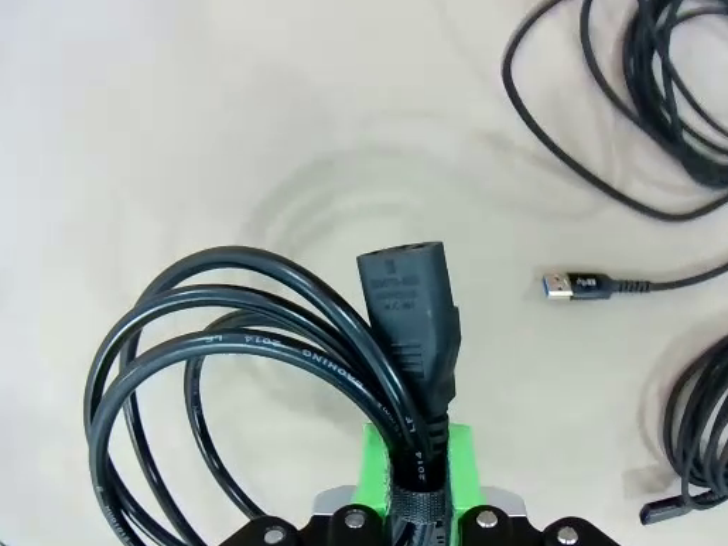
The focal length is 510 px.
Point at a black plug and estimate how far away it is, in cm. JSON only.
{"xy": [404, 311], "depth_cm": 12.6}
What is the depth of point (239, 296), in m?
0.132
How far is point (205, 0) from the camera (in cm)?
20.2
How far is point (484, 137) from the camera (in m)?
0.225
